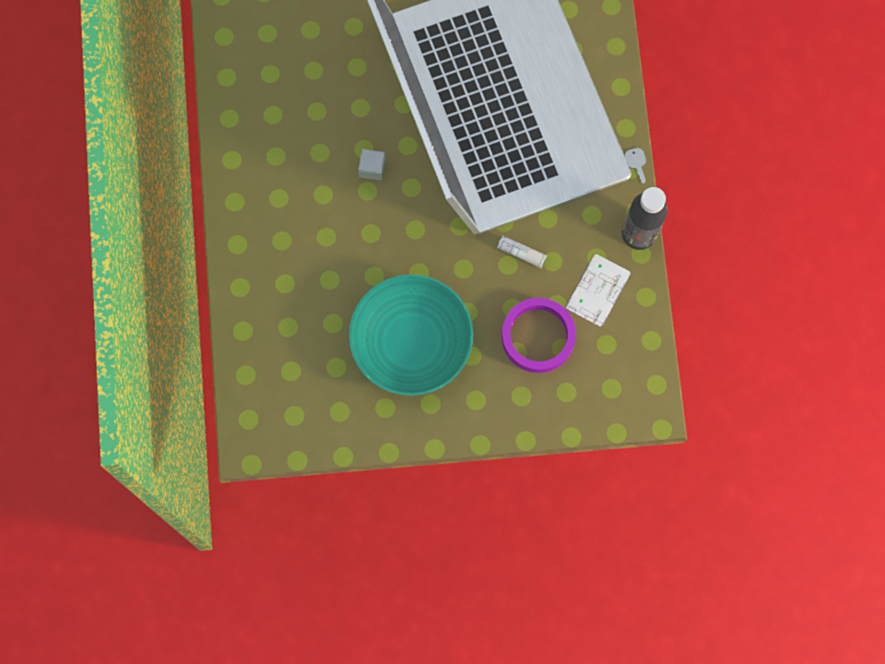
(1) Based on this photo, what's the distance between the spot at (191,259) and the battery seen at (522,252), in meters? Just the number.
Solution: 0.84
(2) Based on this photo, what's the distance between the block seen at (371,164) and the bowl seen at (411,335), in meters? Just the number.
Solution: 0.24
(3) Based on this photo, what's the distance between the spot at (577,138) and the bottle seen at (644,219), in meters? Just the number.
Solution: 0.20
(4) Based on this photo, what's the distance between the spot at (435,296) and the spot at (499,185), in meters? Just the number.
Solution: 0.18
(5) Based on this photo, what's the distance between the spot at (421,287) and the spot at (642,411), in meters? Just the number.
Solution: 0.33
